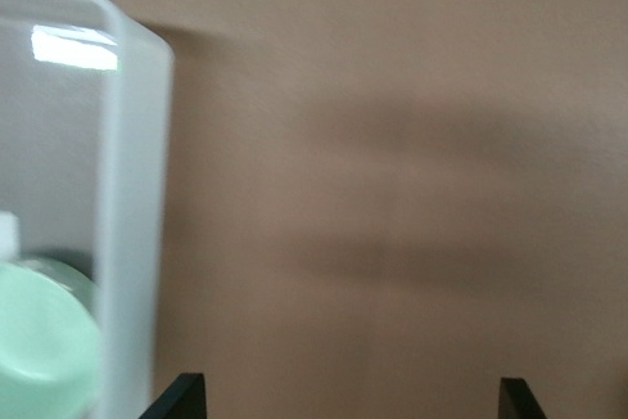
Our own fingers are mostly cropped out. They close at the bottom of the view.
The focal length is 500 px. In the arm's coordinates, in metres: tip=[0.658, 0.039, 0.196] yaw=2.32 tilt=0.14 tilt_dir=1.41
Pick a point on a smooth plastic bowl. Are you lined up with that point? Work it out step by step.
Smooth plastic bowl: pixel (28, 346)
Where the gripper would land: (347, 250)
Offset right in the image ≈ -0.228 m
Offset up in the image ≈ -0.060 m
Image right, in the arm's axes = (cos(yaw), sin(yaw)) = (cos(2.32), sin(2.32)) = (-0.681, 0.732)
Image up, in the arm's axes = (-sin(yaw), cos(yaw)) = (-0.732, -0.681)
Move = offset right · image right + offset up · image up = -0.228 · (-0.681, 0.732) + (-0.060) · (-0.732, -0.681) = (0.199, -0.126) m
Target = tip + move = (0.658, 0.039) + (0.199, -0.126) = (0.857, -0.087) m
Distance to move = √(0.199² + (-0.126)²) = 0.236 m
Lined up (within 0.02 m)? 0.236 ≥ 0.02, so no
